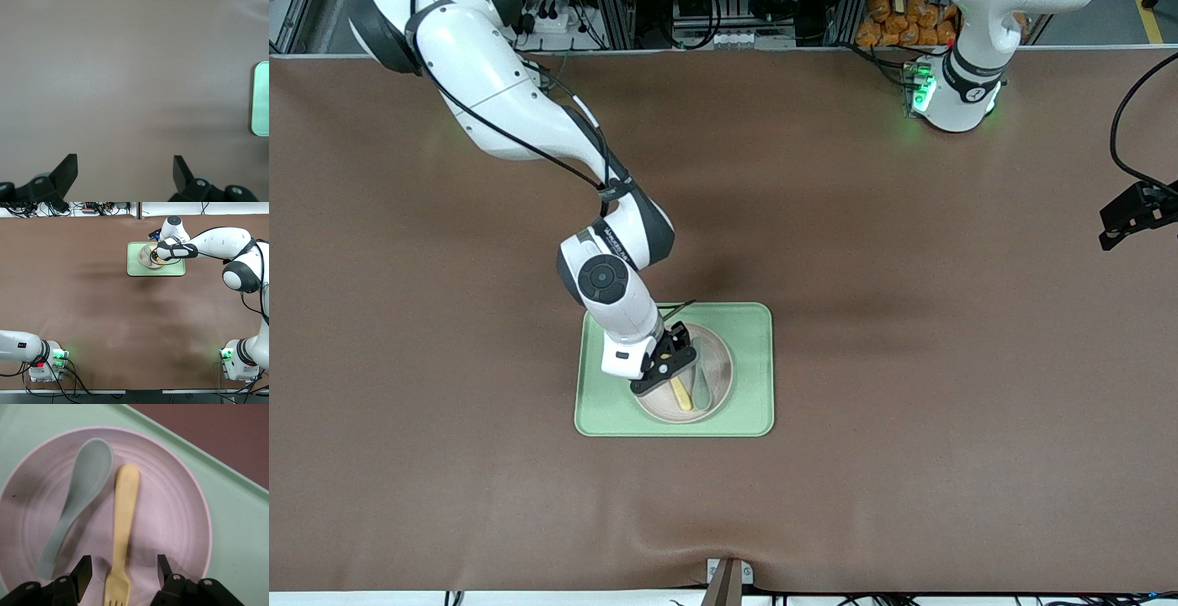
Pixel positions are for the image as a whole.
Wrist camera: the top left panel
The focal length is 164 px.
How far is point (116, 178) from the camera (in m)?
0.615
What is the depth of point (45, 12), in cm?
59.1
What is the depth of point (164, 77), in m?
0.590
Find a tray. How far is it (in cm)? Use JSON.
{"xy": [260, 98], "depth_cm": 57.8}
